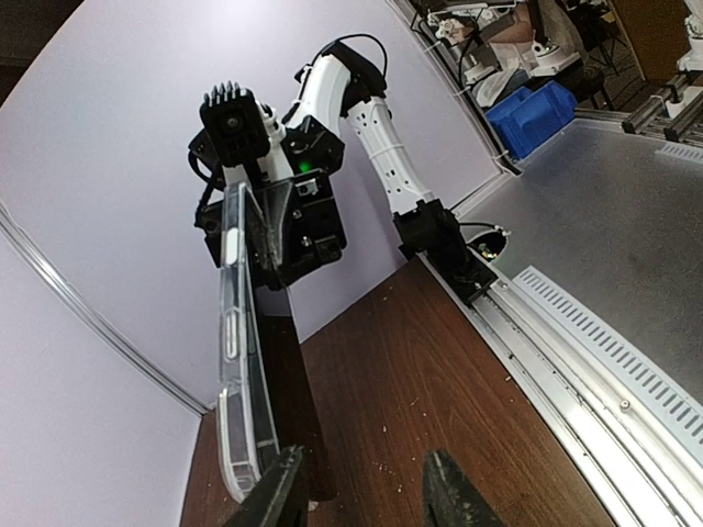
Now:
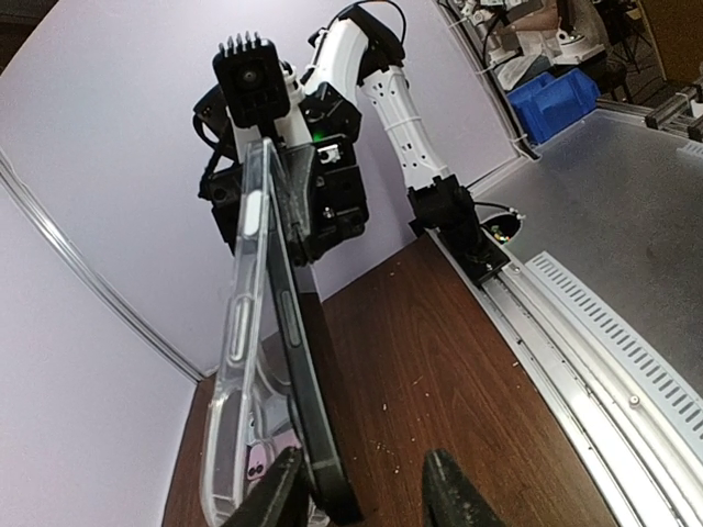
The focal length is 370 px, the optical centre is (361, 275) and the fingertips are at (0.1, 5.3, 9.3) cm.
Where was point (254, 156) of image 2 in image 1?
[231, 198]
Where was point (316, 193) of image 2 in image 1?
[293, 226]
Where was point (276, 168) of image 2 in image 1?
[253, 206]
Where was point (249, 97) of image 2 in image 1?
[233, 141]
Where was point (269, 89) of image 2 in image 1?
[250, 133]
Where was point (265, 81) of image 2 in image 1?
[246, 126]
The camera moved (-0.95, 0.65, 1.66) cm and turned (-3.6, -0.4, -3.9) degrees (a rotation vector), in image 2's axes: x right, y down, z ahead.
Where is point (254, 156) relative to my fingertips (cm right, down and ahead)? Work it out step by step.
In image 1: (231, 198)
Lens distortion: too large to triangulate
Depth by eye ≈ 13.3 cm
Right of the camera ≈ -4.1 cm
Down from the camera ≈ -4.6 cm
Offset = (right, down, depth) - fingertips = (-4.1, -4.6, 13.3) - (0.1, 5.3, 9.3) = (-4.2, -9.9, 4.0) cm
Is that point where the fingertips would close? no
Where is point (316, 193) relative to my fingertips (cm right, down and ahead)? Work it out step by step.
In image 1: (293, 226)
Lens distortion: too large to triangulate
Depth by eye ≈ 21.2 cm
Right of the camera = (x - centre x) × depth / focal length = (316 - 361) × 21.2 / 370 = -2.6 cm
Down from the camera = (y - centre y) × depth / focal length = (193 - 275) × 21.2 / 370 = -4.7 cm
Offset = (right, down, depth) - fingertips = (-2.6, -4.7, 21.2) - (0.1, 5.3, 9.3) = (-2.7, -10.0, 11.9) cm
Is that point where the fingertips would close? no
